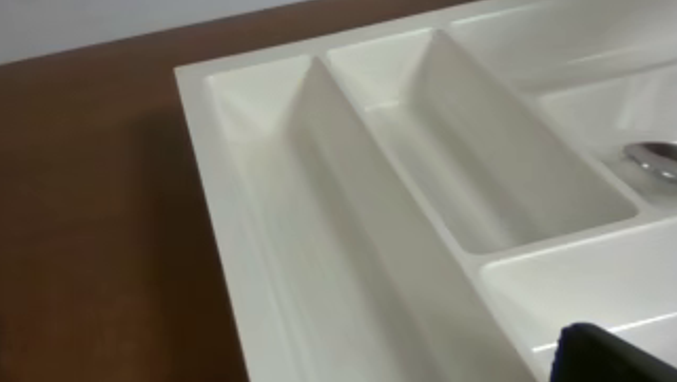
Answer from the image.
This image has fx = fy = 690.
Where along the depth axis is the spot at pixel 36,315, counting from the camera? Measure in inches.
Roughly 13.1 in from the viewpoint.
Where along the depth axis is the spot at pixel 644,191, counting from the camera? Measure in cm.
Its depth is about 38.6 cm.
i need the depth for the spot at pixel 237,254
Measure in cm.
It's 29.3 cm away.
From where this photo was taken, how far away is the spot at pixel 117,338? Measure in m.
I'd say 0.321 m.
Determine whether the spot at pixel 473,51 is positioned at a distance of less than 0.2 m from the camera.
no
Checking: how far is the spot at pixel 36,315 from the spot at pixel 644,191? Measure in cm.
Just about 32.0 cm.
